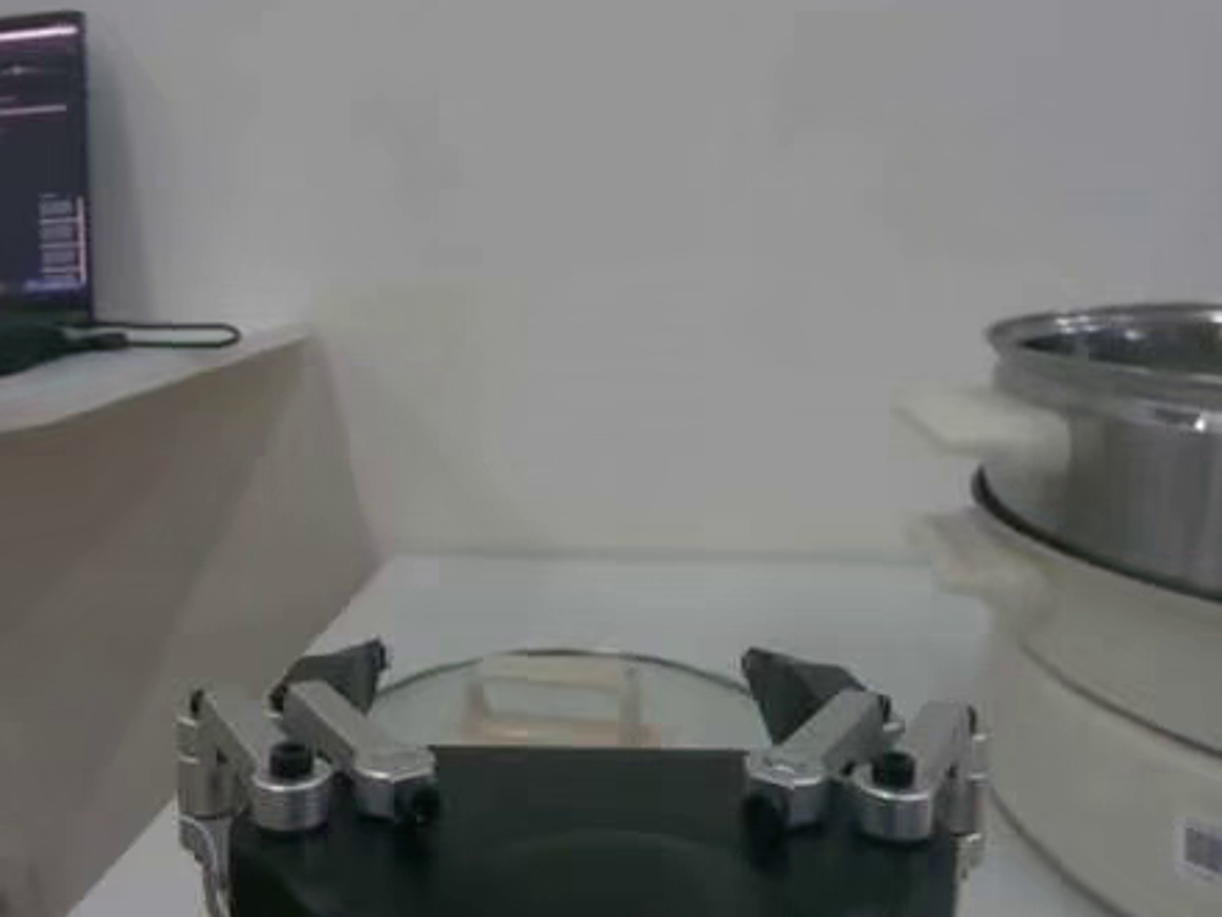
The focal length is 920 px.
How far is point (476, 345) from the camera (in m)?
0.763
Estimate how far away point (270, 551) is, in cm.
84.3
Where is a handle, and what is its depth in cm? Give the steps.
Pixel: (976, 420)
Edge pixels: (901, 405), (1069, 444)
Apparent span = sqrt((1069 - 901)^2 + (444 - 405)^2) = 172 px
True span ≈ 7.0 cm
Distance from the camera = focal length * true span / apparent span = 920 * 7.0 / 172 = 37.4 cm
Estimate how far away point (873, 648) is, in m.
0.580
